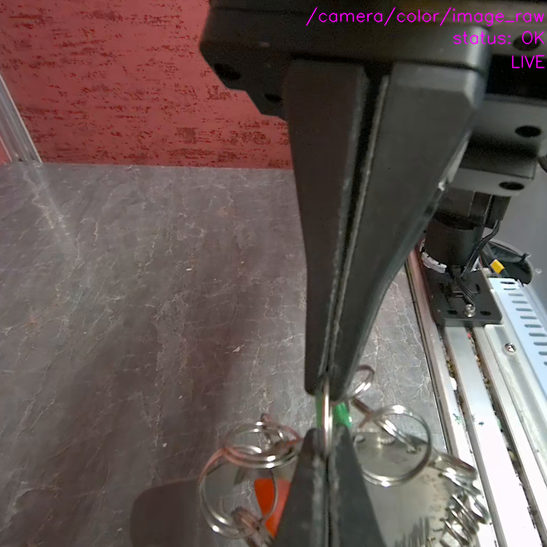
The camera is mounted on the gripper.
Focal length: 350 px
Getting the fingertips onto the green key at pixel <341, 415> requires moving 0.5 cm to the right, 0.8 cm up and 0.4 cm forward.
